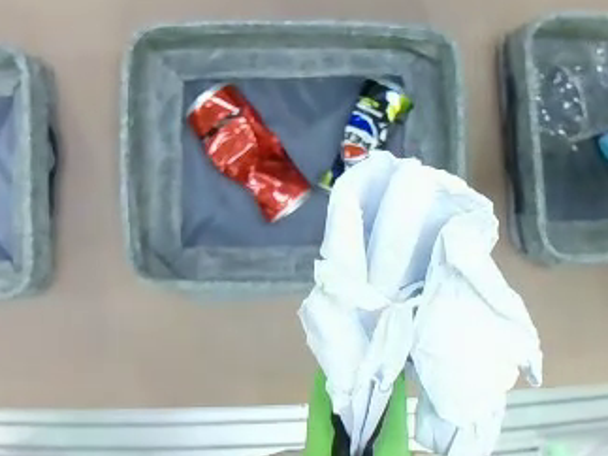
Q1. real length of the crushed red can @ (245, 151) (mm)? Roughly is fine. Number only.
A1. 129

